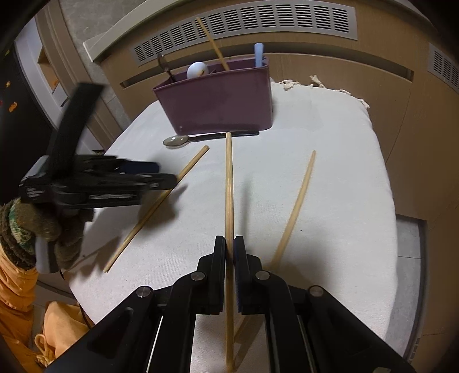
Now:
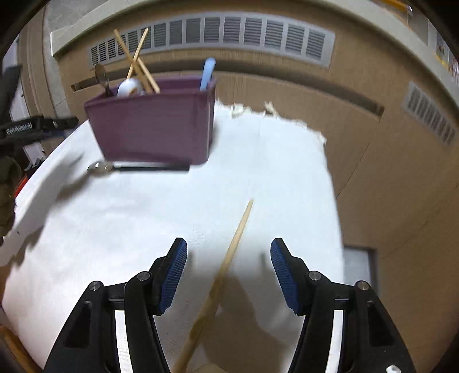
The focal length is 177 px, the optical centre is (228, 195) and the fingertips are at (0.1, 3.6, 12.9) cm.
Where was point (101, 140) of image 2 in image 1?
[174, 117]
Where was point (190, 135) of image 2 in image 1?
[255, 105]
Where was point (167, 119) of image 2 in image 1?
[235, 93]
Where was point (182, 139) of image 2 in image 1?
[249, 109]
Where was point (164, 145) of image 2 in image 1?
[234, 115]
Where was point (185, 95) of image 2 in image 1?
[248, 72]
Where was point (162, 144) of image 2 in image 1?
[232, 114]
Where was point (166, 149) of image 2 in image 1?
[235, 119]
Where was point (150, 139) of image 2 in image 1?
[221, 111]
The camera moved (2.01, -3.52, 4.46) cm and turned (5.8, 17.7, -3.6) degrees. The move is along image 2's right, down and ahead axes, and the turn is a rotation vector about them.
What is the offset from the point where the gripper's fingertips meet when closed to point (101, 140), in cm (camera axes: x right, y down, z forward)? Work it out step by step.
Same point in image 1: (174, 117)
Lens distortion: too large to triangulate
Estimated depth ≈ 21.3 cm
Right of the camera ≈ -19.6 cm
Down from the camera ≈ -8.5 cm
From the fingertips = (right, down, depth) - fingertips = (-19.6, -8.5, 21.3) - (0.1, 3.6, 12.9) = (-19.7, -12.1, 8.4) cm
Between the fingers? no
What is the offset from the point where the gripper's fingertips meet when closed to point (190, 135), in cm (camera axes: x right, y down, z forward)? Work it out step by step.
Same point in image 1: (255, 105)
Lens distortion: too large to triangulate
Estimated depth ≈ 20.9 cm
Right of the camera ≈ -4.8 cm
Down from the camera ≈ -7.4 cm
From the fingertips = (right, down, depth) - fingertips = (-4.8, -7.4, 20.9) - (0.1, 3.6, 12.9) = (-4.9, -11.0, 8.0) cm
Between the fingers? no
